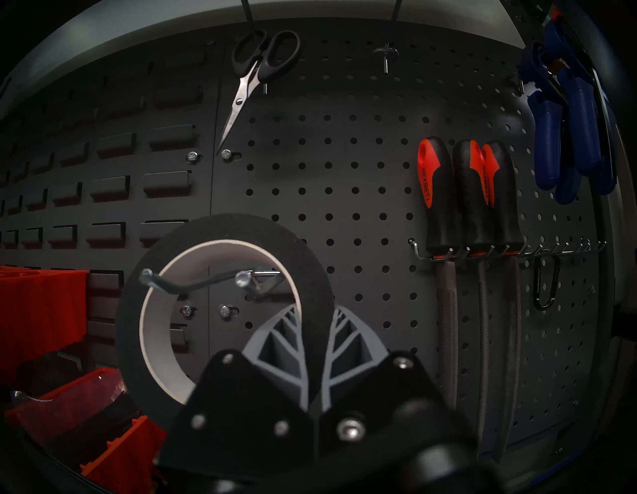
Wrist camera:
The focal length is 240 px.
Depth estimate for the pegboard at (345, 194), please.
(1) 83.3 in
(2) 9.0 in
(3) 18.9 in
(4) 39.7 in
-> 2
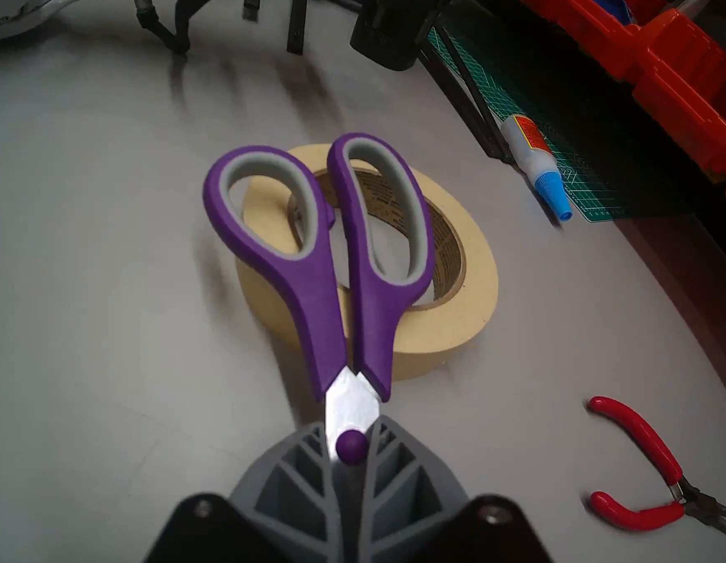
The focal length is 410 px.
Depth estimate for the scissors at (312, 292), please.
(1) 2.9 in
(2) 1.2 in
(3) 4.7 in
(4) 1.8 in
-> 3
